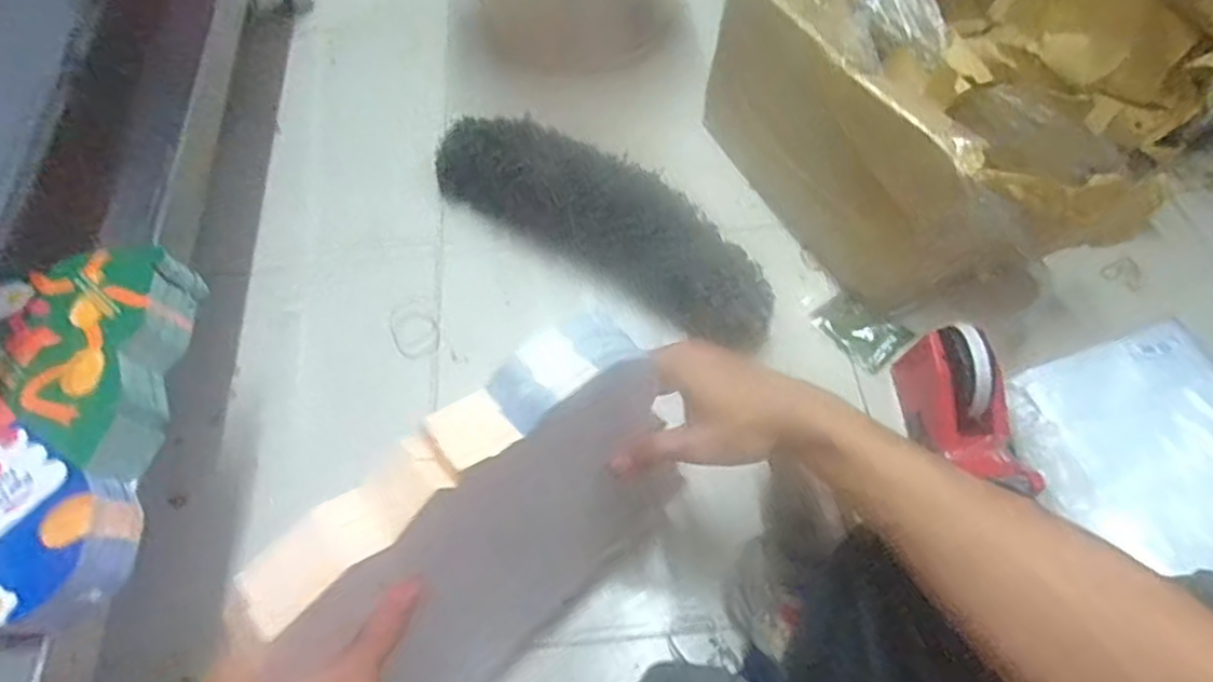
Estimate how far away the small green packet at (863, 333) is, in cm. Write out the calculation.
Endpoints: (829, 298), (895, 359)
Real size ≈ 8.7 cm
Size in the image = √((895 - 829)² + (359 - 298)²) = 90 px
Focal length ≈ 720 px
Depth = focal length × real size / size in the image = 720 × 8.7 / 90 = 69.6 cm
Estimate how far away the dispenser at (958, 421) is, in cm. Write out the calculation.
Endpoints: (955, 323), (1024, 495)
Real size ≈ 15.4 cm
Size in the image = √((1024 - 955)² + (495 - 323)²) = 185 px
Depth = focal length × real size / size in the image = 720 × 15.4 / 185 = 59.9 cm
